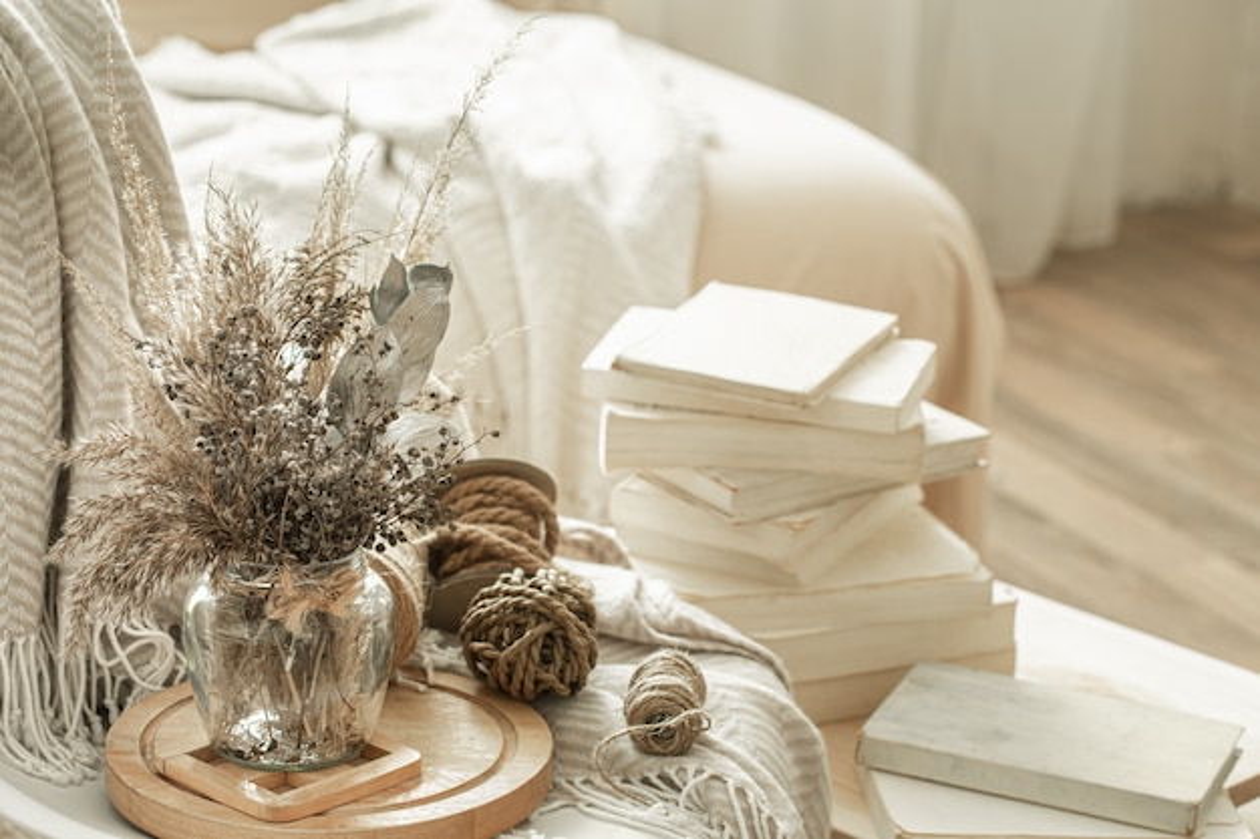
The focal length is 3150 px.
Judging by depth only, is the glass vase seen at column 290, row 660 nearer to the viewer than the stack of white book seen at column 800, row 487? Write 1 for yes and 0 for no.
1
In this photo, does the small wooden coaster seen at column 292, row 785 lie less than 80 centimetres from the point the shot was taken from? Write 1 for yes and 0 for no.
0
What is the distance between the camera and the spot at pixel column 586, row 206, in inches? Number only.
101.6
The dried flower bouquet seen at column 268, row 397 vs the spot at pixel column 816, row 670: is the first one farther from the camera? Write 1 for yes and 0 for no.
0
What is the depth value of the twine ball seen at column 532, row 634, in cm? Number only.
167.8
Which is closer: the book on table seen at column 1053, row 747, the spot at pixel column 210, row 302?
spot at pixel column 210, row 302
